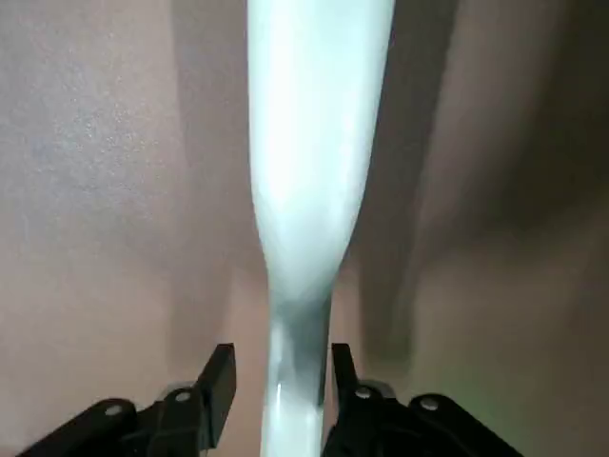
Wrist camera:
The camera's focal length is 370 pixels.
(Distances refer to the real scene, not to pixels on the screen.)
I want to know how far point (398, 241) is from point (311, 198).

~8.9 centimetres

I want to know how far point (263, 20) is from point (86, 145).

~11.3 centimetres

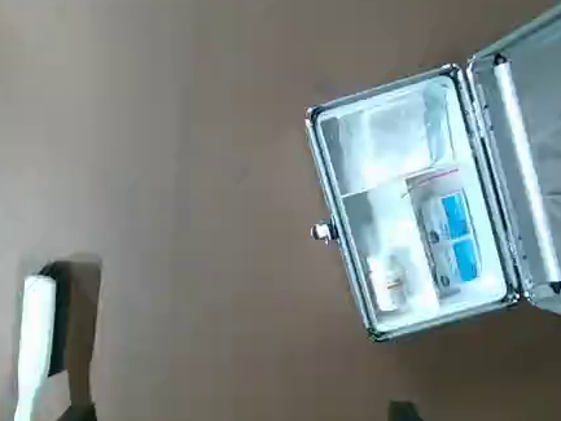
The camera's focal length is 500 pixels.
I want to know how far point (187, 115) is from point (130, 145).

~8.1 centimetres

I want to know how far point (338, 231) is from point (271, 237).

~13.6 centimetres

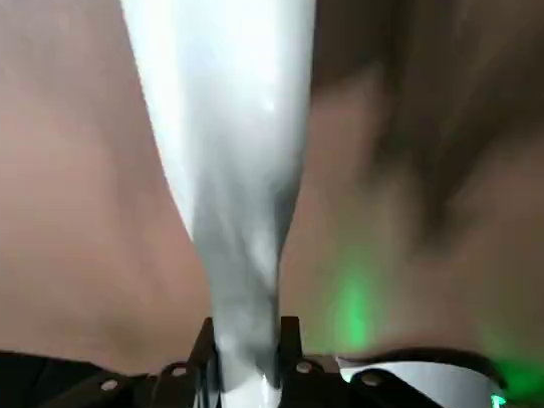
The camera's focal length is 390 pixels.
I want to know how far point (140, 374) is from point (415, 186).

~51.6 centimetres

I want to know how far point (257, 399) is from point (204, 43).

~11.6 centimetres

